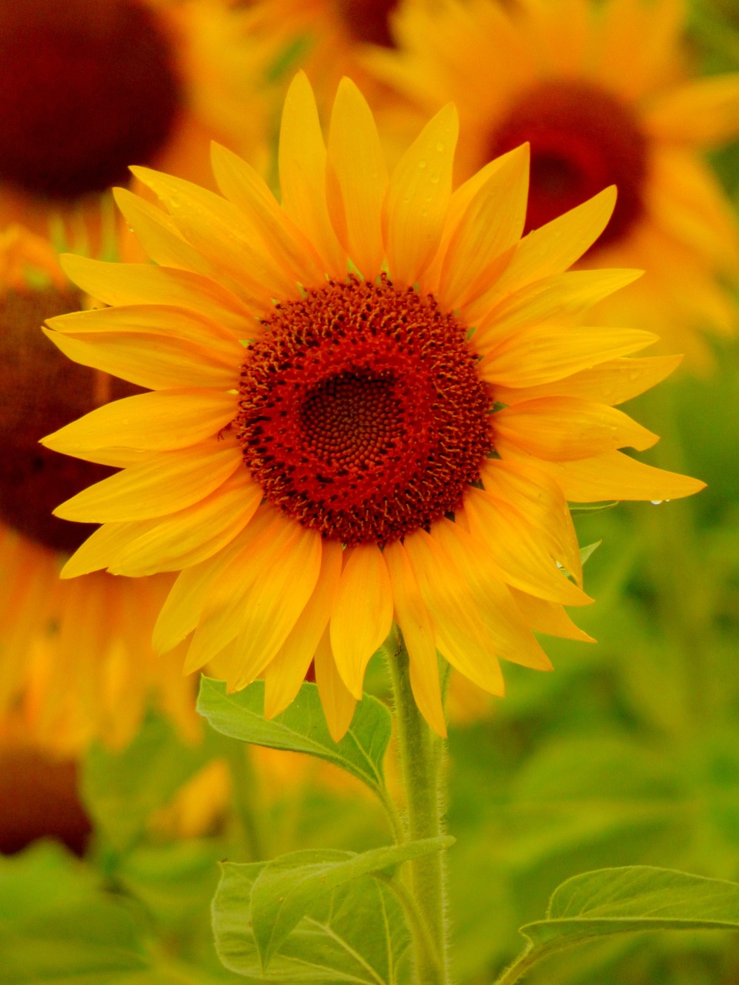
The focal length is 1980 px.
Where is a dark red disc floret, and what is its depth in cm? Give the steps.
Location: (363, 412)
Edge pixels: (326, 285), (401, 535)
Apparent span = √((401 − 326)² + (535 − 285)²) = 261 px
True span ≈ 6.7 cm
Distance = focal length × true span / apparent span = 1980 × 6.7 / 261 = 50.8 cm
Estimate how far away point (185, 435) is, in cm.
49.6
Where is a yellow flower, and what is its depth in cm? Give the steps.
Location: (355, 409)
Edge pixels: (345, 79), (345, 729)
Apparent span = 729 − 79 = 650 px
True span ≈ 16.1 cm
Distance = focal length × true span / apparent span = 1980 × 16.1 / 650 = 49.0 cm
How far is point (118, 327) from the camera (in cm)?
48.5
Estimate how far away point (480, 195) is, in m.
0.481
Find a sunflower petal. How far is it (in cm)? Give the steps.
Location: (306, 175)
Edge pixels: (296, 74), (330, 275)
Apparent span = √((330 − 296)² + (275 − 74)²) = 204 px
True span ≈ 5.0 cm
Distance = focal length × true span / apparent span = 1980 × 5.0 / 204 = 48.5 cm
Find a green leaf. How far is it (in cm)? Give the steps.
Location: (314, 882)
Edge pixels: (252, 915), (453, 838)
Apparent span = √((453 − 252)² + (915 − 838)²) = 215 px
True span ≈ 4.7 cm
Distance = focal length × true span / apparent span = 1980 × 4.7 / 215 = 43.3 cm
